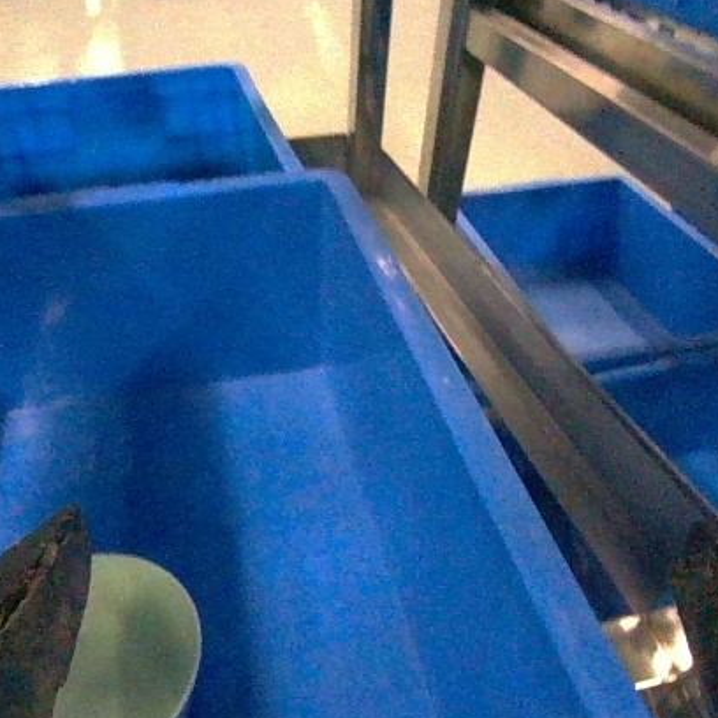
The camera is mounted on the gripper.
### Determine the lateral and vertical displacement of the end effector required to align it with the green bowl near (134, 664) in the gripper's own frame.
left 115 mm, down 265 mm

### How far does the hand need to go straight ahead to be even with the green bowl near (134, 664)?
176 mm

